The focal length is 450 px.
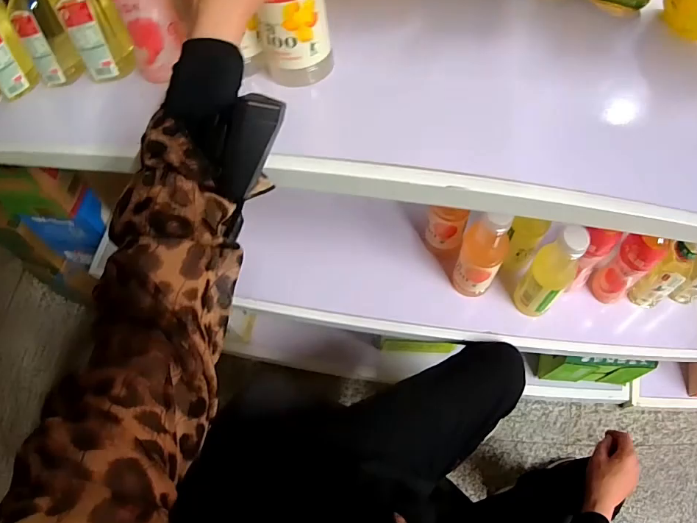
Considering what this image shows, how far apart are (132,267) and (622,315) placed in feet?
2.514

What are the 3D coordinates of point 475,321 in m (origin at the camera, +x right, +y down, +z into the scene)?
(0.195, 0.094, 0.676)

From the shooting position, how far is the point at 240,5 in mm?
274

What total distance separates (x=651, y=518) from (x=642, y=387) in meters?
0.384

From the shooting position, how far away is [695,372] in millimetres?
901

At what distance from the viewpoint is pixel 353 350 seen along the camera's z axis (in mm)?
1021

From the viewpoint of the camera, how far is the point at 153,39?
0.382 metres

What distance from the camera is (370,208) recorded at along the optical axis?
757 millimetres

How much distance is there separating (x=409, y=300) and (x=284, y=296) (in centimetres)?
18.8

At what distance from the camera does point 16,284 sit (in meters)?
1.230

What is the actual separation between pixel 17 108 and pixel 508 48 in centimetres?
60.0

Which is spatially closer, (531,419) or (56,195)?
(56,195)

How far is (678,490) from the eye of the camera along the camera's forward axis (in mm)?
879

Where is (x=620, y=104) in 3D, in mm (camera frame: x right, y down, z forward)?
(284, -160, 389)

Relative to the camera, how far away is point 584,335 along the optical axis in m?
0.699

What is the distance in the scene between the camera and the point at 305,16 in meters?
0.340

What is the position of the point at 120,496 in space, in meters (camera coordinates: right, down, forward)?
(-0.101, 0.106, 0.163)

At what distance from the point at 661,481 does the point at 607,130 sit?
42.27 inches

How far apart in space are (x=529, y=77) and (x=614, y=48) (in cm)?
14.7
